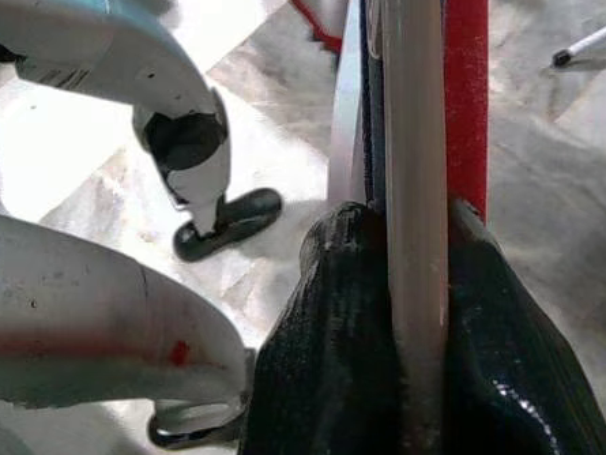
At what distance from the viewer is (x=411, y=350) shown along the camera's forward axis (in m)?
0.061

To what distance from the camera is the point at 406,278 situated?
0.062 meters

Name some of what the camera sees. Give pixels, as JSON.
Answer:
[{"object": "hanger bar", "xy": [413, 134]}]

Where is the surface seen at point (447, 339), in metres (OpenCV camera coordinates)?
(0.016, 0.012, 0.061)

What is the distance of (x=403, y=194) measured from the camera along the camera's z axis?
6.2 centimetres

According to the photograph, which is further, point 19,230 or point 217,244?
point 217,244

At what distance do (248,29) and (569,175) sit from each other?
670 millimetres

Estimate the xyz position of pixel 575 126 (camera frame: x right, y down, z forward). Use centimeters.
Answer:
(49.2, -18.2, 94.7)

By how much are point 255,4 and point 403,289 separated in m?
1.150

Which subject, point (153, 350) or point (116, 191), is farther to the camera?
point (116, 191)

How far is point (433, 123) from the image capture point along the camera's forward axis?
62 mm

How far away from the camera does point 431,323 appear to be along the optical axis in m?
0.061

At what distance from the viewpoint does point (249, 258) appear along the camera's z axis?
91.9 cm

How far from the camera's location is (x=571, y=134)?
943mm

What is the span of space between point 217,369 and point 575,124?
78.8 cm

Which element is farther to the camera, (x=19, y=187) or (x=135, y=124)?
(x=19, y=187)

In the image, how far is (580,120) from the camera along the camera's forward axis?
3.115 feet

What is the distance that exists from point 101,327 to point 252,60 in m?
0.803
